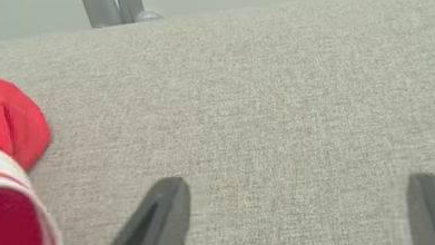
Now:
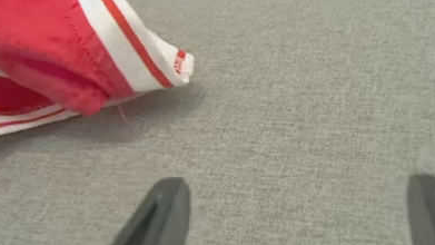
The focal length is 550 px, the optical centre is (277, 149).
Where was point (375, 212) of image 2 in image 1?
[115, 203]
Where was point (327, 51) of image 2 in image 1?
[89, 93]
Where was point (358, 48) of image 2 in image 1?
[115, 87]
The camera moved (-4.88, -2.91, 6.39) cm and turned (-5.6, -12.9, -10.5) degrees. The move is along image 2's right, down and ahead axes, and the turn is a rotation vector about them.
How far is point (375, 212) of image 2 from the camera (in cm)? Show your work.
In image 1: (115, 203)
Lens distortion: small
Corrected for the turn = (115, 203) rotated by (5.6, 12.9, 10.5) degrees = (241, 130)
Parallax in x = 241 - 375 = -134 px
Pixels from centre = 241 - 277 = -36 px
Depth = (focal length * move right - pixels from centre * move ahead) / parallax = (550 * (-4.88) - (-36) * 6.39) / (-134) = (-2684 - (-230.04)) / (-134) = -2453.96 / (-134) = 18.3 cm
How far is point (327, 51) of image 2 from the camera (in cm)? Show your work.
In image 1: (89, 93)
Lens distortion: small
Corrected for the turn = (89, 93) rotated by (5.6, 12.9, 10.5) degrees = (234, 21)
Parallax in x = 234 - 327 = -93 px
Pixels from centre = 234 - 277 = -43 px
Depth = (focal length * move right - pixels from centre * move ahead) / parallax = (550 * (-4.88) - (-43) * 6.39) / (-93) = (-2684 - (-274.77)) / (-93) = -2409.23 / (-93) = 25.9 cm
